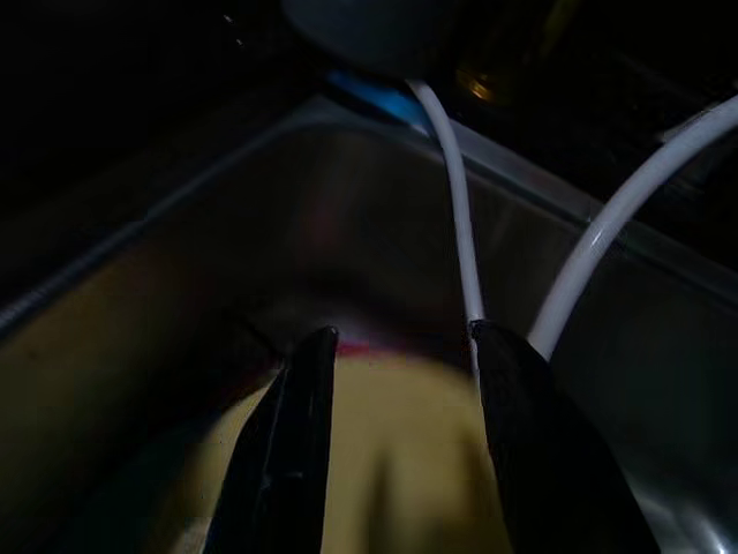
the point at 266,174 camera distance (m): 0.258
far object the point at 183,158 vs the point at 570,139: point at 570,139
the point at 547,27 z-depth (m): 0.293
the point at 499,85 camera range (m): 0.318
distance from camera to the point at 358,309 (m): 0.381
